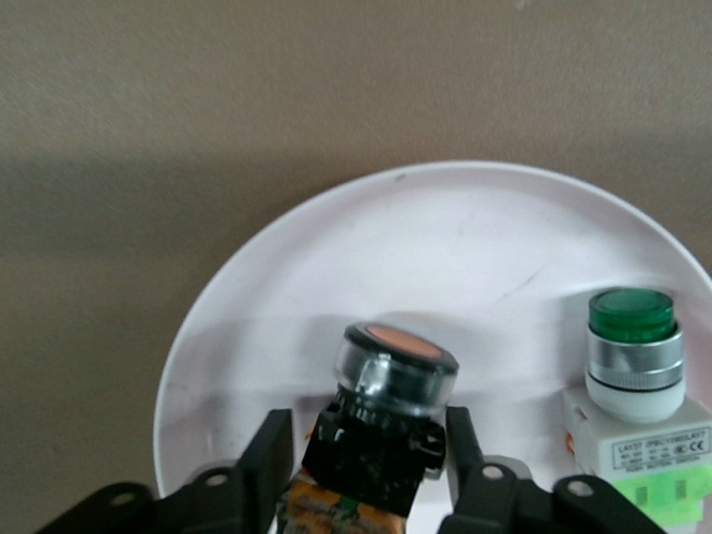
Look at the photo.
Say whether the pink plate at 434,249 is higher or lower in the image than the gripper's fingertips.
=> higher
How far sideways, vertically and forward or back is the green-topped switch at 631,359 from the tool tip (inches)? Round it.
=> 3 in right, then 1 in up, then 1 in back
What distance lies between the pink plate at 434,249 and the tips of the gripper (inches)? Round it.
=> approximately 3 in
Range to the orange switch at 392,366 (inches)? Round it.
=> approximately 5 in
